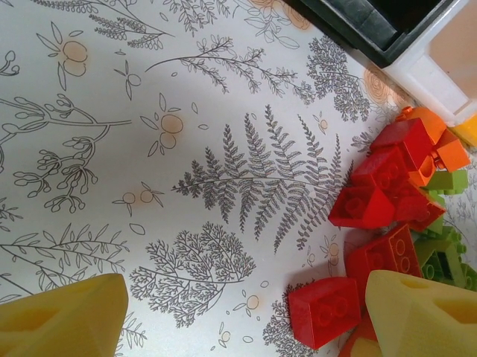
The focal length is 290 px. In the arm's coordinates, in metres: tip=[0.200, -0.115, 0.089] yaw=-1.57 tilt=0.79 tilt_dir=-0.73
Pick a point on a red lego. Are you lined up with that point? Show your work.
Red lego: at (325, 310)
Where the gripper would land, going straight down: (167, 255)
Gap right in the image: about 0.099 m
Gap up in the image: about -0.042 m
Image right, in the arm's axes = (cos(yaw), sin(yaw)) = (cos(-1.57), sin(-1.57)) = (0.001, -1.000)
Image up, in the arm's axes = (-sin(yaw), cos(yaw)) = (1.000, 0.001)
Move = gap right * image right + gap up * image up = 0.099 * (0.001, -1.000) + (-0.042) * (1.000, 0.001) = (-0.042, -0.099) m
New position = tip + move = (0.200, -0.115) + (-0.042, -0.099) = (0.158, -0.214) m
Distance to move = sqrt((-0.042)^2 + (-0.099)^2) = 0.108 m
Lined up (within 0.02 m)? 0.108 >= 0.02, so no
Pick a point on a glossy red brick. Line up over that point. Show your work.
Glossy red brick: at (406, 134)
Where the gripper would land, going straight down: (167, 255)
Gap right in the image: about 0.191 m
Gap up in the image: about 0.085 m
Image right, in the arm's axes = (cos(yaw), sin(yaw)) = (cos(-1.57), sin(-1.57)) = (0.001, -1.000)
Image up, in the arm's axes = (-sin(yaw), cos(yaw)) = (1.000, 0.001)
Move = gap right * image right + gap up * image up = 0.191 * (0.001, -1.000) + 0.085 * (1.000, 0.001) = (0.085, -0.191) m
New position = tip + move = (0.200, -0.115) + (0.085, -0.191) = (0.285, -0.306) m
Distance to move = sqrt(0.085^2 + (-0.191)^2) = 0.209 m
Lined up before the move (within 0.02 m)? 0.209 >= 0.02, so no
